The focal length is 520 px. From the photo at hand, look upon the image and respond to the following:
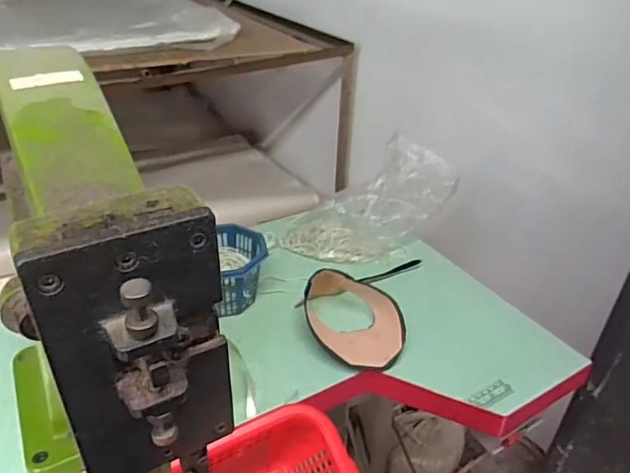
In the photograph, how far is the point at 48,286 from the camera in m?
0.199

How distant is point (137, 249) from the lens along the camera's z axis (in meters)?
0.211

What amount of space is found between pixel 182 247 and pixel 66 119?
153 mm

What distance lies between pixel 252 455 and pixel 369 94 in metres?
1.167

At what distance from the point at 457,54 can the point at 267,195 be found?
36.13 inches

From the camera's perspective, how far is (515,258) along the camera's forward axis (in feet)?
3.549

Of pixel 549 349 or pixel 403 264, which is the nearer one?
pixel 549 349

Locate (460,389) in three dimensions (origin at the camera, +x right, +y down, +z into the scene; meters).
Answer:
(0.173, 0.182, 0.607)

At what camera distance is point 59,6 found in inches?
68.47

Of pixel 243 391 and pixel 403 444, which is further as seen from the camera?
pixel 403 444

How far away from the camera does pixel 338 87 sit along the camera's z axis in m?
1.512

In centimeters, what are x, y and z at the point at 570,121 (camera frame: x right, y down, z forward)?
(46.0, -20.7, 91.4)

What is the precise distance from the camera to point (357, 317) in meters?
0.713

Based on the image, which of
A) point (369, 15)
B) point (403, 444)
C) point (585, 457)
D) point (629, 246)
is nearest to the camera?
point (629, 246)

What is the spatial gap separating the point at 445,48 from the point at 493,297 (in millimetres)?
775

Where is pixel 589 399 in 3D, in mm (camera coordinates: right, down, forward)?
(439, 261, 813)

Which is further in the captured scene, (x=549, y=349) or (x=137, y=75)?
(x=137, y=75)

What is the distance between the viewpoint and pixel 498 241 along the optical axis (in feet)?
3.742

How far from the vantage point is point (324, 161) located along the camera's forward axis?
168.2cm

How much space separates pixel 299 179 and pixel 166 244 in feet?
5.504

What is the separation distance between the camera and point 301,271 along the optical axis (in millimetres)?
795

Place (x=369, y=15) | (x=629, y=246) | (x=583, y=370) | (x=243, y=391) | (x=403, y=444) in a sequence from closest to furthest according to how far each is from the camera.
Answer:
(x=243, y=391), (x=583, y=370), (x=629, y=246), (x=403, y=444), (x=369, y=15)

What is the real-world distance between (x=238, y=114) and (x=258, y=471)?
181.7cm
